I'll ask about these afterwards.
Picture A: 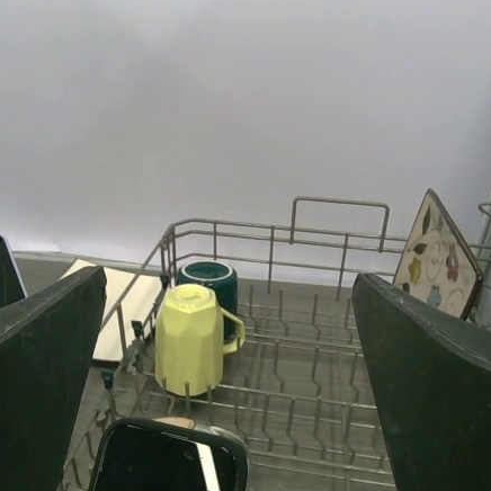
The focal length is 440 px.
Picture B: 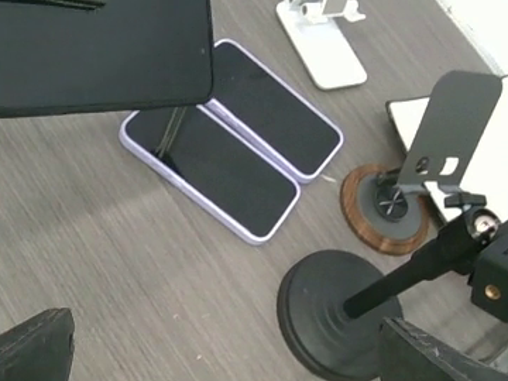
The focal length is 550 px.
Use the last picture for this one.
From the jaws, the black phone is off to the left as seen in the photo.
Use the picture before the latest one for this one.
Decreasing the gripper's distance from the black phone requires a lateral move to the left.
